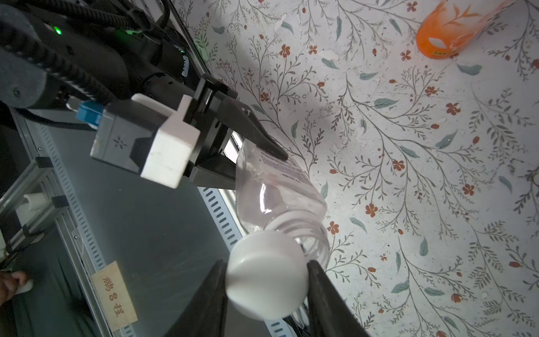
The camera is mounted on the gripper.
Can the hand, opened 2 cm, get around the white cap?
no
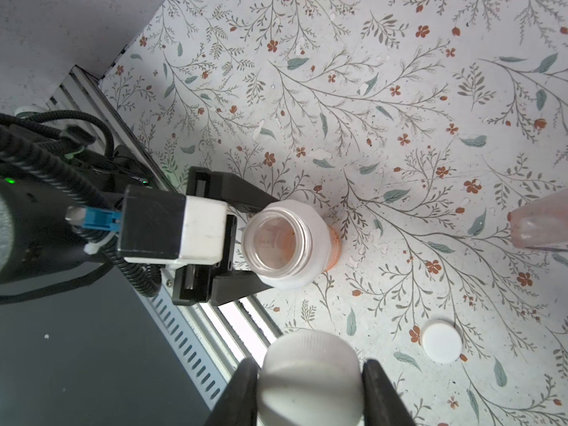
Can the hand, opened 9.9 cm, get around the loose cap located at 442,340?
yes
